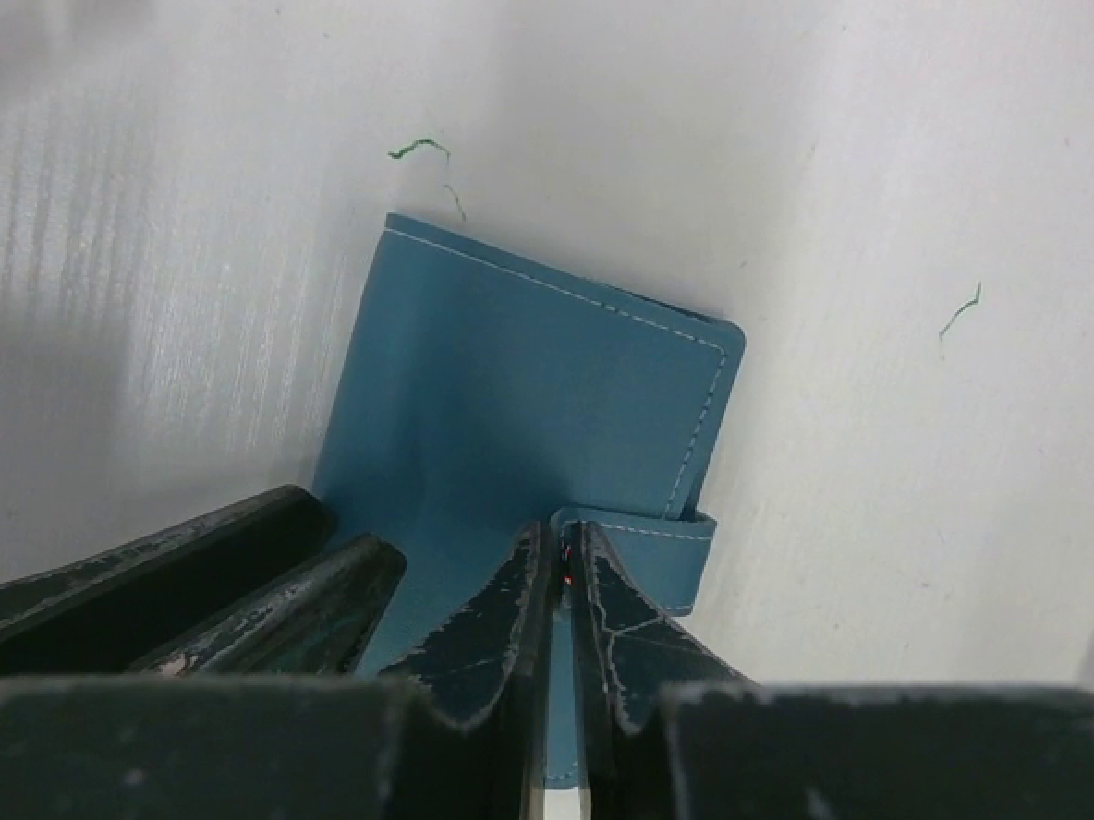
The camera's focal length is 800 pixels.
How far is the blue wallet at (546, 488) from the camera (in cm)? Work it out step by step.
Actual span ≈ 8.6 cm
Edges: (327, 429), (712, 533)
Span in pixels = √((712 − 327)² + (533 − 429)²) = 399 px
Depth = focal length × actual span ÷ span in pixels = 800 × 8.6 ÷ 399 = 17.2 cm
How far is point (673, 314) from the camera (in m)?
0.166
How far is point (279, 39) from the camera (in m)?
0.137
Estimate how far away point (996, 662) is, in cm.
22.7
